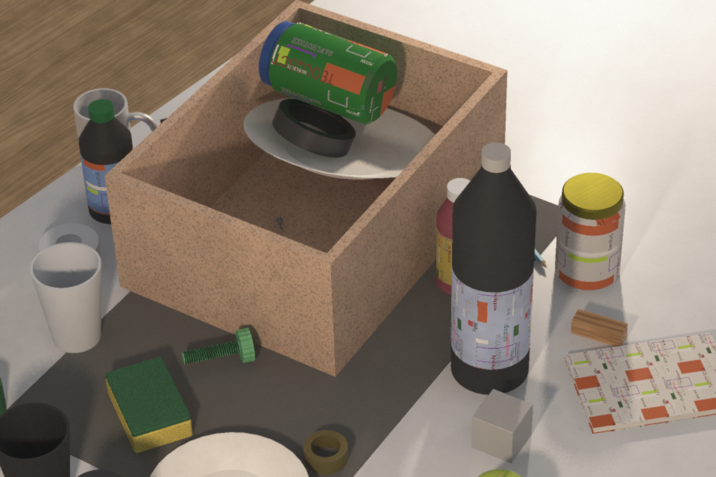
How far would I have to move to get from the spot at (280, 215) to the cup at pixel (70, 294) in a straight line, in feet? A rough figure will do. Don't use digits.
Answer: One foot.
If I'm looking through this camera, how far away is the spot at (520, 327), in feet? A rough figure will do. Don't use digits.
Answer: Seven feet.
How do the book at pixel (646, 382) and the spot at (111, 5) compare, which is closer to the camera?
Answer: The book at pixel (646, 382).
